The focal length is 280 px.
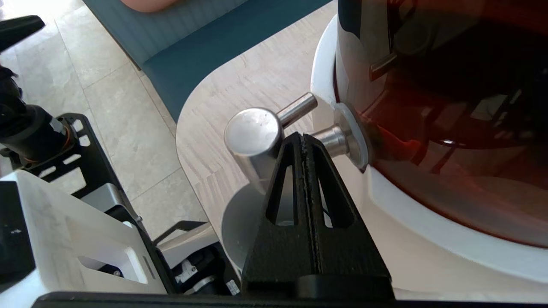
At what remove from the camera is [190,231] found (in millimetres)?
929

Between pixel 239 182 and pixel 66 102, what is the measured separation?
1.960m

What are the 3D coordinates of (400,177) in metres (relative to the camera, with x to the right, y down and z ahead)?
(0.058, 0.010, 0.125)

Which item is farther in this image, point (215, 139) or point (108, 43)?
point (108, 43)

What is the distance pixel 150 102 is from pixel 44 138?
1203 mm

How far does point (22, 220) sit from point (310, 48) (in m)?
0.444

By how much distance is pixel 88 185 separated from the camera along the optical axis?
490 millimetres

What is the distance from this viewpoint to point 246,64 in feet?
1.621

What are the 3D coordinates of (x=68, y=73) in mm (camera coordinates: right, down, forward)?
(-1468, -582, 1934)

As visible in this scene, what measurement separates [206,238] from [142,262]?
51.8cm

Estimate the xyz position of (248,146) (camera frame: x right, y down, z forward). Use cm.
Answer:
(-1.1, -0.3, 11.3)

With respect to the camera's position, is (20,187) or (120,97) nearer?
(20,187)

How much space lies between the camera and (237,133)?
0.116 meters

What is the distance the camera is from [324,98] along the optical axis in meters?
0.144

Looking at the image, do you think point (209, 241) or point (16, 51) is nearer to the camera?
point (209, 241)

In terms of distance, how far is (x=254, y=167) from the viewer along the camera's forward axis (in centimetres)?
11.8

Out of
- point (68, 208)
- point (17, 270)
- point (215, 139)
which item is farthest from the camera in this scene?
point (215, 139)

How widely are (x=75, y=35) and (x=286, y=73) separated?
2.454 m

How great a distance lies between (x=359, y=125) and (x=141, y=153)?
1526mm

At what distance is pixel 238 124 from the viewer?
117mm

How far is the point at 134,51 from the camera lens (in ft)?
3.346

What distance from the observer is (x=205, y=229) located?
2.992 feet

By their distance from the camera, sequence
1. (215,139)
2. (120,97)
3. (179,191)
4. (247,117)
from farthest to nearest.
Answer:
(120,97) → (179,191) → (215,139) → (247,117)
